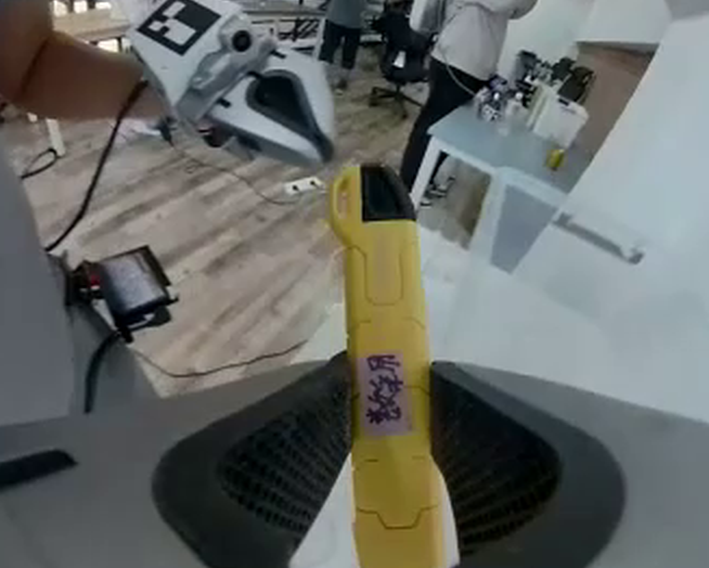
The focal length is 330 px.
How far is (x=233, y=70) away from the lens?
0.694 ft

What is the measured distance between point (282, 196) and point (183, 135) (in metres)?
1.012

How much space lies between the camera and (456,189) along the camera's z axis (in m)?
2.386

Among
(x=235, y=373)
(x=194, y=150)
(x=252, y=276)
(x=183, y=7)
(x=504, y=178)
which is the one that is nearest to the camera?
(x=183, y=7)

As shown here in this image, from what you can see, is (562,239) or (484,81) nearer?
(562,239)

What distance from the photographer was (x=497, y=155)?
1228 millimetres

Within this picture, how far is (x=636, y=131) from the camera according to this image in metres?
0.595

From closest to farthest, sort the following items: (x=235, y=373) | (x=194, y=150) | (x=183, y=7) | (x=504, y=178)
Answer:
(x=183, y=7) < (x=504, y=178) < (x=235, y=373) < (x=194, y=150)

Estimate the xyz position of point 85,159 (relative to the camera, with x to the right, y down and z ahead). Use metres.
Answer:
(-1.847, -0.740, 1.802)

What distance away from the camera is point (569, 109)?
1325mm

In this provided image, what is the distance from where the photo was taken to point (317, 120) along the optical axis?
0.214 metres

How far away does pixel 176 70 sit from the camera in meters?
0.199

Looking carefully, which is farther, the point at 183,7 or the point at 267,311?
the point at 267,311

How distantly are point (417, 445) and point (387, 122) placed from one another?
130.15 inches

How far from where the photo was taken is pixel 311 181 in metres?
2.023

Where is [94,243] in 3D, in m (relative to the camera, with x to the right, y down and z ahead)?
(-1.284, -0.140, 1.411)

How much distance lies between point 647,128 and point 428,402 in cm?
86.4

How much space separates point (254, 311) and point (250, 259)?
0.299m

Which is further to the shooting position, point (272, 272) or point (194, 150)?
point (194, 150)

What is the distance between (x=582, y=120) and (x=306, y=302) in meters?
1.664

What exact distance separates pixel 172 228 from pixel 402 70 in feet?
8.410

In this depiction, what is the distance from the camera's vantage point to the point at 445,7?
1.206 m

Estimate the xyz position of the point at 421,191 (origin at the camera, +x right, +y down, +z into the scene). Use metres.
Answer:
(0.309, -0.420, 1.442)
